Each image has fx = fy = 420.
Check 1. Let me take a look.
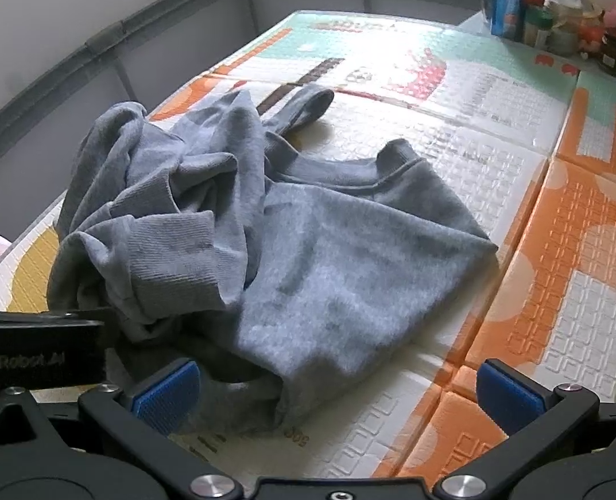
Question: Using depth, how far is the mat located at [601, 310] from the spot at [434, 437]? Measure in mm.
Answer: 185 millimeters.

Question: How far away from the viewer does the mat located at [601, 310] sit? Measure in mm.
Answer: 305 millimeters.

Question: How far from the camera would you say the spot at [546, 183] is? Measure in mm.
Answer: 400 millimeters.

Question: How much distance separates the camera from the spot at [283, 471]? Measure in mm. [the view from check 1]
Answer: 273 millimeters.

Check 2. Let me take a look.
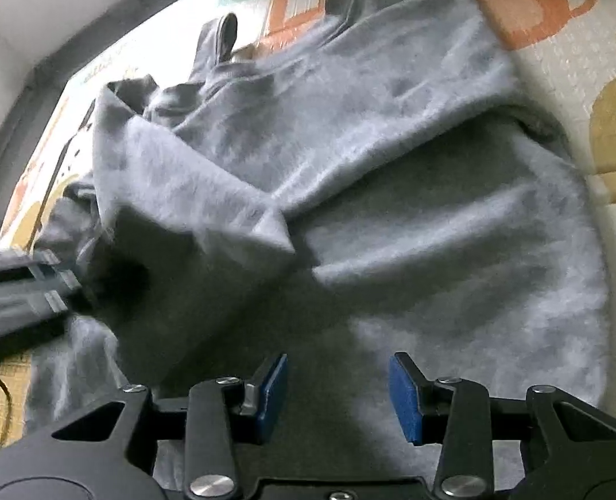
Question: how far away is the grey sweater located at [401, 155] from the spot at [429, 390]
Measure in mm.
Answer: 209 millimeters.

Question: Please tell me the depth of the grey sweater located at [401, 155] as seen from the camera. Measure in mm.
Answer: 276 millimeters.

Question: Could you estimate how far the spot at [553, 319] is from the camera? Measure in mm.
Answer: 203 millimeters.

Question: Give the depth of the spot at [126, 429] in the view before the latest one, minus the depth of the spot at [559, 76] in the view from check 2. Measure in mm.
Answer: -202 millimeters.

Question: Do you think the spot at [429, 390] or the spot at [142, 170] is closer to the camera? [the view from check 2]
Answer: The spot at [429, 390].

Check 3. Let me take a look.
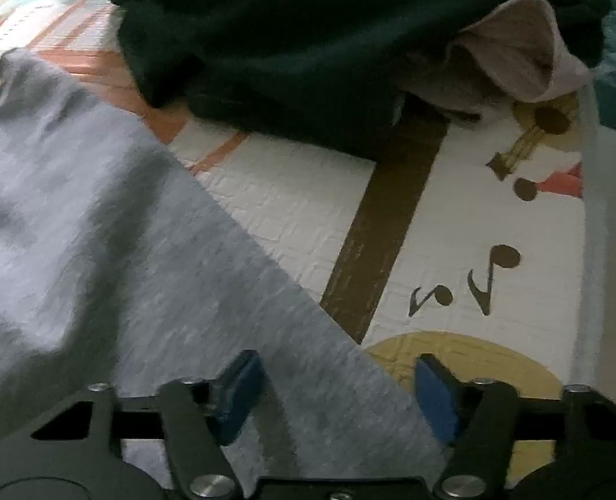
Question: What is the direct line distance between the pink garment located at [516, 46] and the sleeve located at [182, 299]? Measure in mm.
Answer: 238 millimeters.

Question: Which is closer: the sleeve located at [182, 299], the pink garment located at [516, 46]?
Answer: The sleeve.

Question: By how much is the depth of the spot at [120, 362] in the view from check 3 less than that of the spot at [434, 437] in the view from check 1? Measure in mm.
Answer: 107 millimeters.

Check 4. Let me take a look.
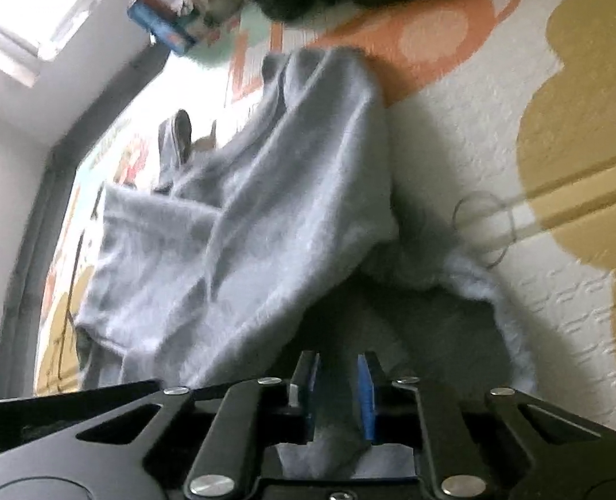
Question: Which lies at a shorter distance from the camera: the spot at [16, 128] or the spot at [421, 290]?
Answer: The spot at [421, 290].

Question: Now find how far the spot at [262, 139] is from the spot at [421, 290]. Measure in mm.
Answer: 243 millimeters.

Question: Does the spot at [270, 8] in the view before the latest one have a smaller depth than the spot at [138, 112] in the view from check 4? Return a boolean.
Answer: True

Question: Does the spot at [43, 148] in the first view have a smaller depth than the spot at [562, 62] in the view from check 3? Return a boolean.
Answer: False

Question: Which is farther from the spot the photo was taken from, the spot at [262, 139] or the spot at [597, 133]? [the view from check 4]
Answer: The spot at [262, 139].

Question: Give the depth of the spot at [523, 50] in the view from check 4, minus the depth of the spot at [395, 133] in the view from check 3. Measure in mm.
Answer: 46 millimeters.

